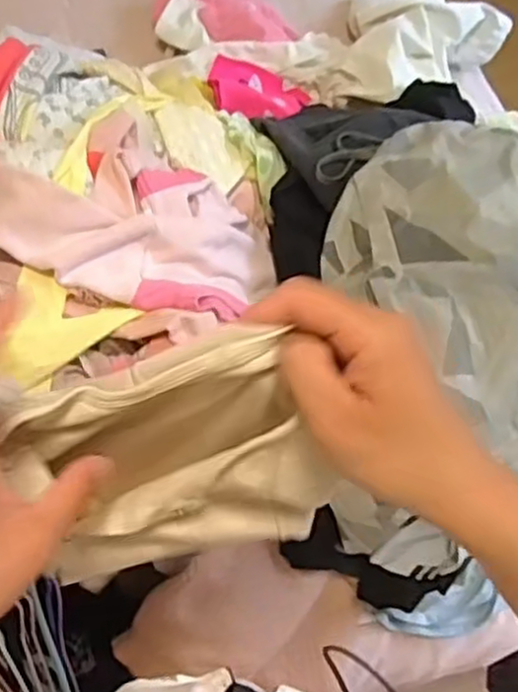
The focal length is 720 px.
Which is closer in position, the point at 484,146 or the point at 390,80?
the point at 484,146

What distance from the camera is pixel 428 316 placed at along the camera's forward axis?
0.753 meters

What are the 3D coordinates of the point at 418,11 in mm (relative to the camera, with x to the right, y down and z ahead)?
(258, -552, 1236)

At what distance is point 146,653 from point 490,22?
3.709ft

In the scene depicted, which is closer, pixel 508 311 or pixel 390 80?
pixel 508 311

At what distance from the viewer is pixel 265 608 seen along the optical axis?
0.840 m

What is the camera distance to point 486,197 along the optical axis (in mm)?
826

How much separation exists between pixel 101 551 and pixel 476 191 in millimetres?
598

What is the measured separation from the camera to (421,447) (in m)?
0.321

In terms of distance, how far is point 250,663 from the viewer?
83.6 cm

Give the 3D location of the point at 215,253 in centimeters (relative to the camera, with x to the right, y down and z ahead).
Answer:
(-5.2, -10.6, 82.4)

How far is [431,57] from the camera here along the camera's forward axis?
1182 millimetres

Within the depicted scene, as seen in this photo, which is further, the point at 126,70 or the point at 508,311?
the point at 126,70

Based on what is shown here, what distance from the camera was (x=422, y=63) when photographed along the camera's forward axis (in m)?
1.174

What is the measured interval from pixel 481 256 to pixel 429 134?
0.187m

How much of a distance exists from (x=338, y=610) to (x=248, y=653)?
0.420 feet

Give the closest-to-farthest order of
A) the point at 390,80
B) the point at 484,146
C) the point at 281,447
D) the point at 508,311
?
the point at 281,447 < the point at 508,311 < the point at 484,146 < the point at 390,80

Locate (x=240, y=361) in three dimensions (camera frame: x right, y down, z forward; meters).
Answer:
(-0.010, 0.008, 0.342)

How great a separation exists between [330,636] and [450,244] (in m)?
0.482

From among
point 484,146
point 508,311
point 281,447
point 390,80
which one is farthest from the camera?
point 390,80

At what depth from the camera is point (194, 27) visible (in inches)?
47.99

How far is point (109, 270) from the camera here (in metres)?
0.744

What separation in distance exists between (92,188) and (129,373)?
1.399 ft
